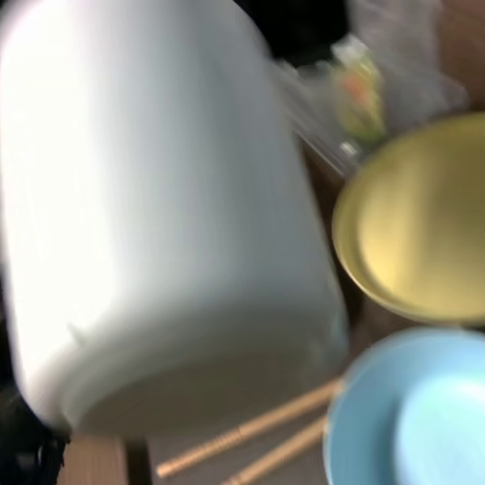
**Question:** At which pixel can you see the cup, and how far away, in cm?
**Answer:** x=150, y=204, 7cm

